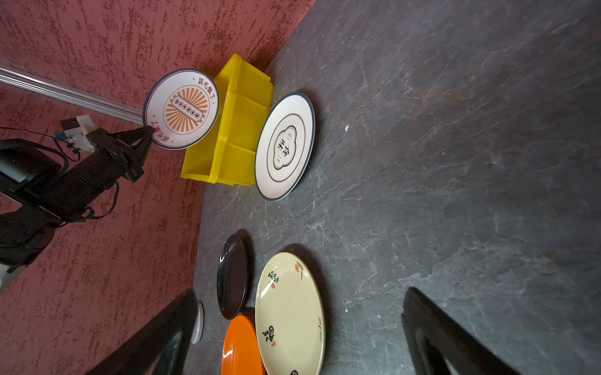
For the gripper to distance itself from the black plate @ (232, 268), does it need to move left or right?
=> right
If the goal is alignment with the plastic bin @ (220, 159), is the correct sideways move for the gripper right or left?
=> left
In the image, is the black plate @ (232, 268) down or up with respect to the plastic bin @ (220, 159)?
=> down
